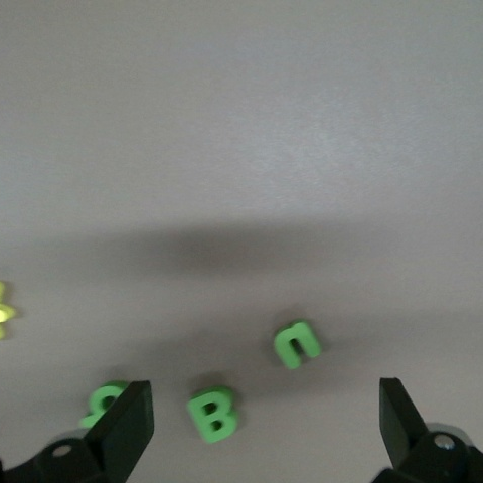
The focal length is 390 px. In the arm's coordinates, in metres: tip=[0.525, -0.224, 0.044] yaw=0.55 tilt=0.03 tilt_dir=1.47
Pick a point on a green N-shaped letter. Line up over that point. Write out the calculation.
Green N-shaped letter: pixel (298, 332)
Where the gripper would land: (271, 345)
Error right in the picture ~ 0.015 m
Error up in the picture ~ 0.009 m
Picture right, in the arm's axes = (cos(yaw), sin(yaw)) = (cos(0.55), sin(0.55)) = (0.853, 0.523)
Picture up, in the arm's axes = (-sin(yaw), cos(yaw)) = (-0.523, 0.853)
Move = error right * picture right + error up * picture up = 0.015 * (0.853, 0.523) + 0.009 * (-0.523, 0.853) = (0.008, 0.016) m
Target = tip + move = (0.525, -0.224) + (0.008, 0.016) = (0.533, -0.208) m
Length of the move = sqrt(0.008**2 + 0.016**2) = 0.018 m
Lined up before moving (within 0.02 m)? 0.018 < 0.02, so yes
